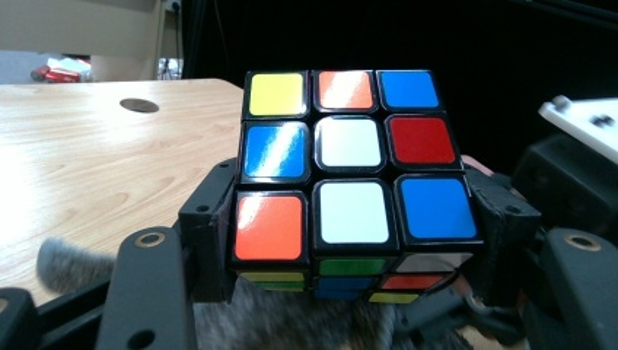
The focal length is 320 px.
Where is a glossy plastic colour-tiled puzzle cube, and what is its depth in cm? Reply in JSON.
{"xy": [354, 229], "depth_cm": 7.6}
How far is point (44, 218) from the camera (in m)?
0.228
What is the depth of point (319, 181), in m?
0.083
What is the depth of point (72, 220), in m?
0.233
